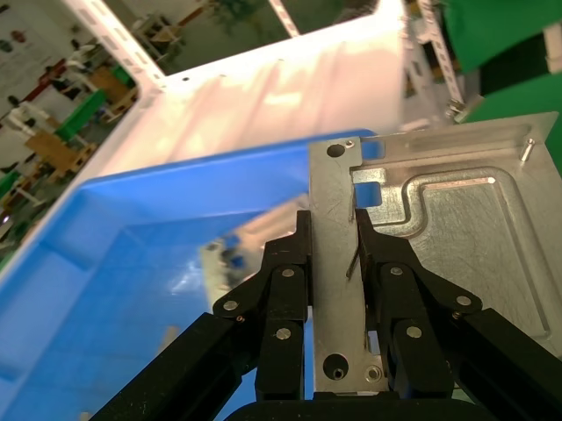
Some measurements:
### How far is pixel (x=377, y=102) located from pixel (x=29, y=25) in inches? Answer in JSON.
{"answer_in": 242.9}

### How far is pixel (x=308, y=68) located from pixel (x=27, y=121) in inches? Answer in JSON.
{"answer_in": 172.2}

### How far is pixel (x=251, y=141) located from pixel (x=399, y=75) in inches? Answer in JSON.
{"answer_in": 8.9}

